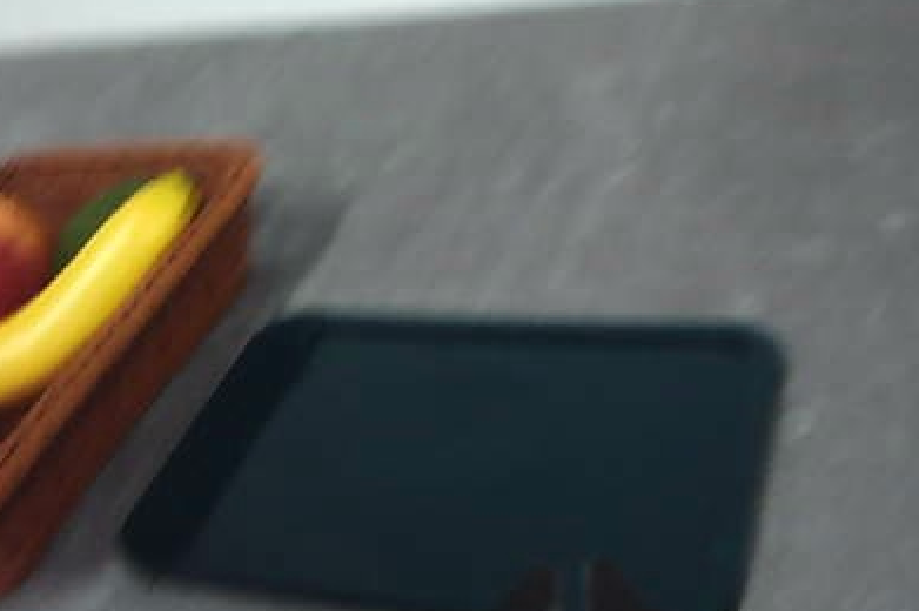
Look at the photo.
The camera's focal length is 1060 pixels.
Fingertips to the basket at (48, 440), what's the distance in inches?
15.0 in
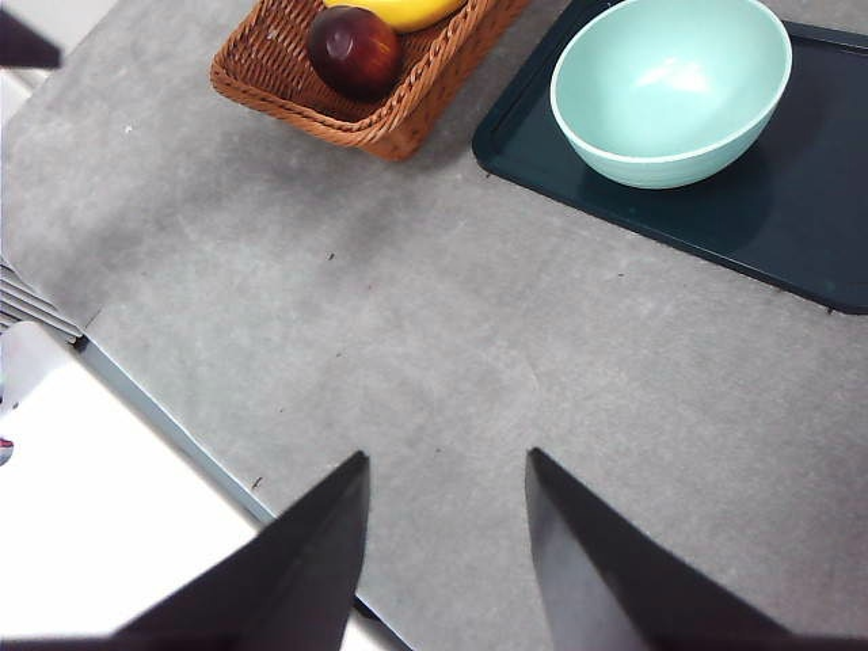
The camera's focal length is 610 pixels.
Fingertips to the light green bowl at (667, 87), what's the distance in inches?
13.5 in
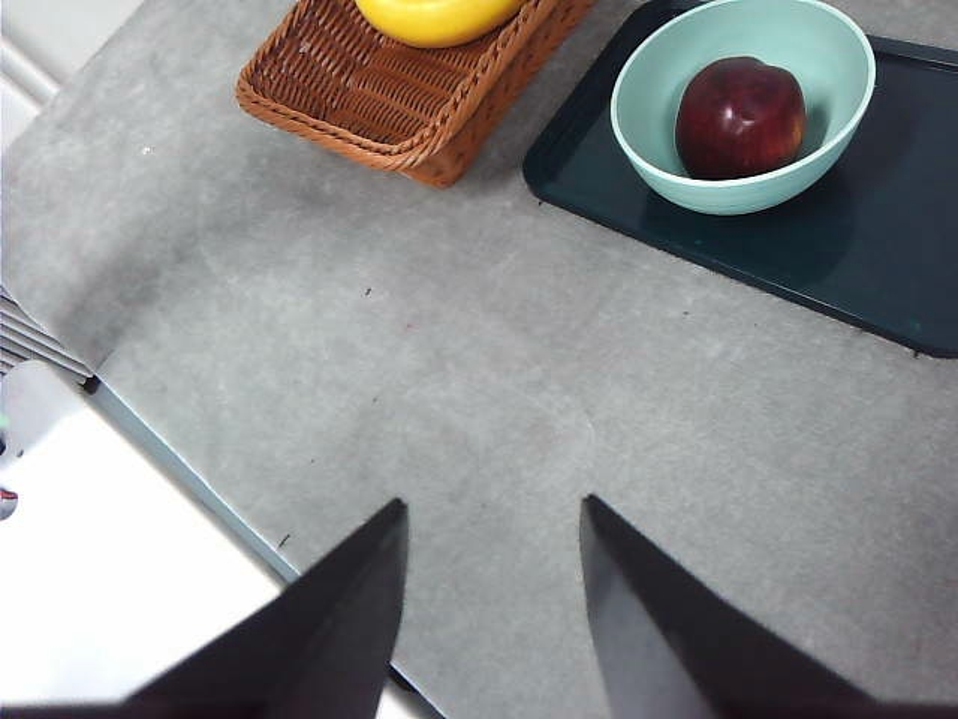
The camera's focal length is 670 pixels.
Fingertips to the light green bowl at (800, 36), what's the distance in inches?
13.1 in
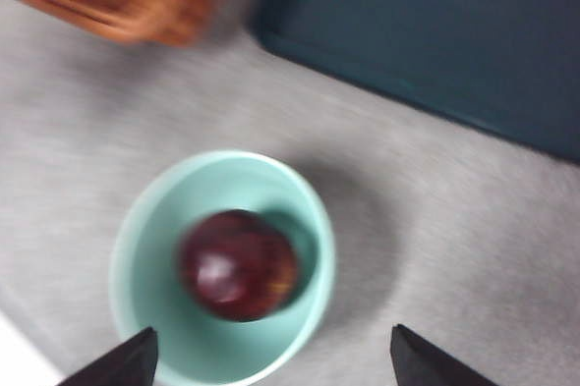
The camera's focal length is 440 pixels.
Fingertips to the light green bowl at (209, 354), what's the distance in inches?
4.9 in
